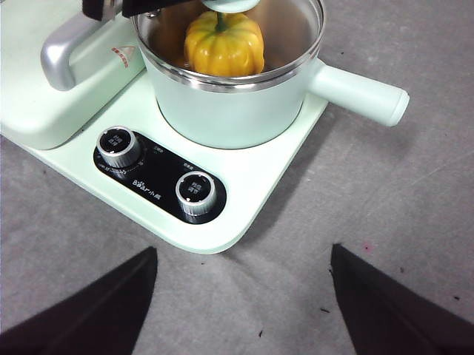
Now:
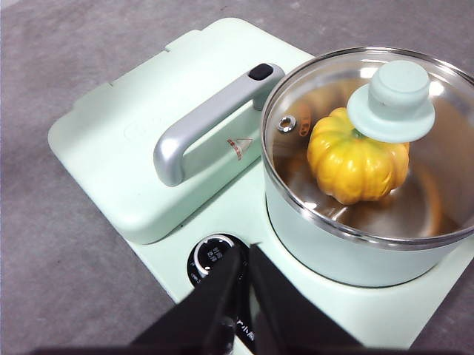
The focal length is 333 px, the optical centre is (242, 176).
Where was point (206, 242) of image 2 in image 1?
[105, 132]
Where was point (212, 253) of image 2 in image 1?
[113, 139]
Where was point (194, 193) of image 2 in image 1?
[88, 97]
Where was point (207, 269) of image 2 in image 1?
[112, 153]
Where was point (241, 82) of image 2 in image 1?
out of view
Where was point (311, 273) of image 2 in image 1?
[200, 147]
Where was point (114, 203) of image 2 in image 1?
[11, 113]
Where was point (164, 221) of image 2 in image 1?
[63, 123]
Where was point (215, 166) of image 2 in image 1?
[104, 71]
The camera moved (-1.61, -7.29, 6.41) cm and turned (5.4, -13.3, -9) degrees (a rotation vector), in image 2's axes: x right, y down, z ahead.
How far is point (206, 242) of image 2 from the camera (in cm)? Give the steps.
In image 1: (105, 132)
Lens distortion: small
Without the rotation = (105, 132) rotated by (-5.4, 13.3, 9) degrees = (195, 152)
Parallax in y = 152 - 242 = -90 px
Pixels from centre = 152 - 176 = -24 px
Depth = (focal length * move down - pixels from centre * move ahead) / parallax = (333 * (-7.29) - (-24) * 6.41) / (-90) = (-2427.57 - (-153.84)) / (-90) = -2273.73 / (-90) = 25.3 cm
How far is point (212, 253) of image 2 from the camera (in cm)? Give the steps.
In image 1: (113, 139)
Lens distortion: small
Without the rotation = (113, 139) rotated by (-5.4, 13.3, 9) degrees = (201, 159)
Parallax in y = 159 - 253 = -94 px
Pixels from centre = 159 - 176 = -17 px
Depth = (focal length * move down - pixels from centre * move ahead) / parallax = (333 * (-7.29) - (-17) * 6.41) / (-94) = (-2427.57 - (-108.97)) / (-94) = -2318.6 / (-94) = 24.7 cm
